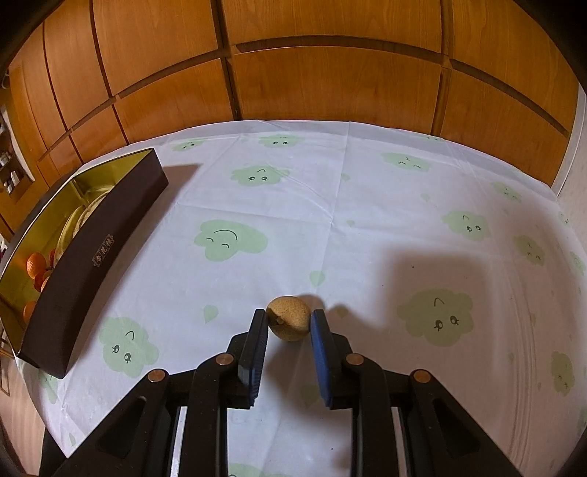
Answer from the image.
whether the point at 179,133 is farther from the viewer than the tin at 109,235 yes
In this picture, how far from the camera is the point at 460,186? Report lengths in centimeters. Looks like 21.7 centimeters.
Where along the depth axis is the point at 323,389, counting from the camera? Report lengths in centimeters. Maybe 7.3 centimeters.
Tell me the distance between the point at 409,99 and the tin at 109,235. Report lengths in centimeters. Estimated: 46.9 centimeters.
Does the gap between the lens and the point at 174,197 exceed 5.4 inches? yes
